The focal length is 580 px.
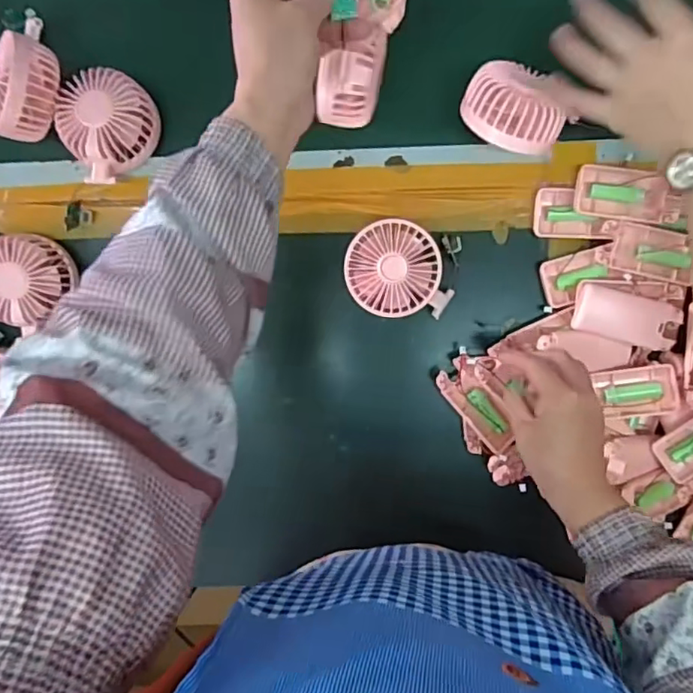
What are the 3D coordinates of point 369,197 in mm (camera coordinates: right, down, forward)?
(25, -144, 568)

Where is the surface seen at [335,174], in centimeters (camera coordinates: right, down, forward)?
(-0.8, -16.3, 55.5)

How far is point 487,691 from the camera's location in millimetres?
225

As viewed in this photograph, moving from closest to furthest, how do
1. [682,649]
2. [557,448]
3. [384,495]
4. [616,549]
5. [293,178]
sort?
[682,649], [616,549], [557,448], [293,178], [384,495]

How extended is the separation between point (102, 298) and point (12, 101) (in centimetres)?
32.5

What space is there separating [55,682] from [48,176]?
62.3cm

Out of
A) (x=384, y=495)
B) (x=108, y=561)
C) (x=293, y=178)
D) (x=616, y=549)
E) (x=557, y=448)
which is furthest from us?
(x=384, y=495)

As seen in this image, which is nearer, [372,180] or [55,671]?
[55,671]

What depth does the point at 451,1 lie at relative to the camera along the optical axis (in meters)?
0.551

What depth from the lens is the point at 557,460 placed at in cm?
42.3

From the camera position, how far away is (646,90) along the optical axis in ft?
1.375

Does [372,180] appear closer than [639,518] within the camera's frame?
No

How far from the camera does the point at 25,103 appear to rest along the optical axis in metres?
0.529

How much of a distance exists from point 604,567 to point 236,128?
1.203 feet

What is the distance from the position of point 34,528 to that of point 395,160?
0.454m

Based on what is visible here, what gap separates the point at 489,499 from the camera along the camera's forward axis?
73.7cm

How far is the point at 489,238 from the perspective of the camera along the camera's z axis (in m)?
0.581

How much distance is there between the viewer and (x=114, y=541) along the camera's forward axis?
225mm

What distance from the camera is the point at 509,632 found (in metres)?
0.293

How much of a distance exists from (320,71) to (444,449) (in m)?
0.478

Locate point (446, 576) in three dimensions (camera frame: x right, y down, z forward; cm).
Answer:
(6.3, 14.2, 35.3)

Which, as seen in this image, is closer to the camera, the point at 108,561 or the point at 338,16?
the point at 108,561

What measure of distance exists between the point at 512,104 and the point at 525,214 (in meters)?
0.116
